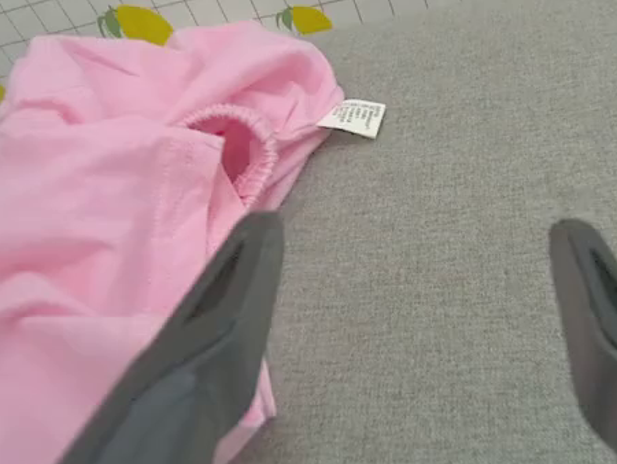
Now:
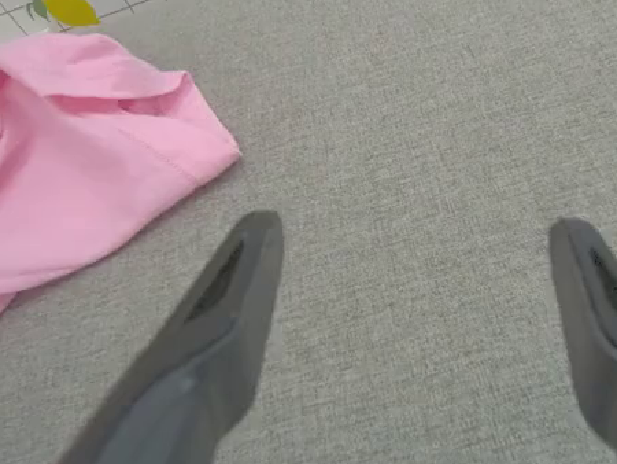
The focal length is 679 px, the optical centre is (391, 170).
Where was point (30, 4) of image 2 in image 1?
[280, 14]
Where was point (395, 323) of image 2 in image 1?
out of view
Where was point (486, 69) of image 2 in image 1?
out of view
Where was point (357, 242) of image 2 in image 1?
out of view
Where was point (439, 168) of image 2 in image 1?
out of view
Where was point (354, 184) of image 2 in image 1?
out of view
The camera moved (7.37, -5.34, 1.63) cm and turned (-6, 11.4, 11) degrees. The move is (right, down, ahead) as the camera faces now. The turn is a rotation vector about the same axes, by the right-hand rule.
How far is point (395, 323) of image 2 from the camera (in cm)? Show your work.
In image 1: out of view, so can't triangulate
Depth by eye ≈ 19.7 cm
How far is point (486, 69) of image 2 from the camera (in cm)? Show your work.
In image 1: out of view, so can't triangulate
Depth by eye ≈ 25.9 cm
